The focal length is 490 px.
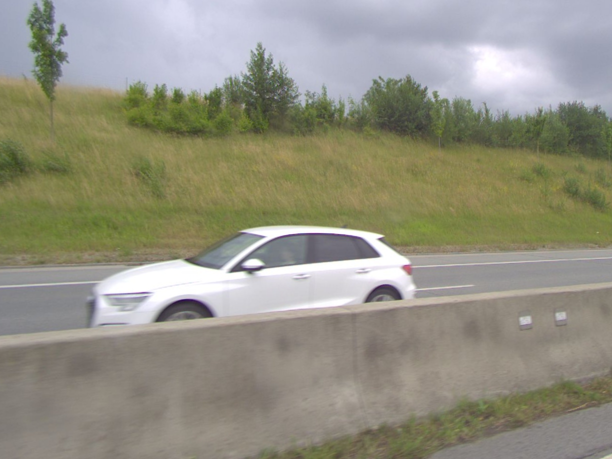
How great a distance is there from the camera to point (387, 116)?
133 ft

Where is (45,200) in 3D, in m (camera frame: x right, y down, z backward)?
(-9.16, -1.01, -18.54)

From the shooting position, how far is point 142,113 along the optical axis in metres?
28.6

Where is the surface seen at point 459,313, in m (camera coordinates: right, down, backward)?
(1.22, 0.64, -3.83)

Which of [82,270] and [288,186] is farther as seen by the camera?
[288,186]

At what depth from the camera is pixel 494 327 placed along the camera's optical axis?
13.0 feet

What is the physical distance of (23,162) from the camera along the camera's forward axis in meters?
20.4

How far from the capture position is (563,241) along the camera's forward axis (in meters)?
24.7

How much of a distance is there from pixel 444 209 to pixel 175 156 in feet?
46.5

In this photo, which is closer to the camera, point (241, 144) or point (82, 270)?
point (82, 270)

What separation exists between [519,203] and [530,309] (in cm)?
2811

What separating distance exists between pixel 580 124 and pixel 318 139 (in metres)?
34.0

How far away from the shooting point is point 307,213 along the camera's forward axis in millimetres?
22269

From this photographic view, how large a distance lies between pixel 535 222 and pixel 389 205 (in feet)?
30.1

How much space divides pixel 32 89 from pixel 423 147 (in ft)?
84.1

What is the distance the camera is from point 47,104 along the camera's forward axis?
23.5 meters

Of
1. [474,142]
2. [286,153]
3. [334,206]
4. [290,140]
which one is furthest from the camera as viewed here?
[474,142]

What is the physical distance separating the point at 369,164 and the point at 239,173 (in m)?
8.97

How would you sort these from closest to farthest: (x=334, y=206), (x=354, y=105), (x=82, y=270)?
(x=82, y=270) < (x=334, y=206) < (x=354, y=105)

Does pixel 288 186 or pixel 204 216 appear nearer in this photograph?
pixel 204 216

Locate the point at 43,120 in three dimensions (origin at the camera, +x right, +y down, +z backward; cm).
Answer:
(-1286, -523, -2566)

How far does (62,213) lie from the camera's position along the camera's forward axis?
58.4ft

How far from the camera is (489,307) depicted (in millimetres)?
3961
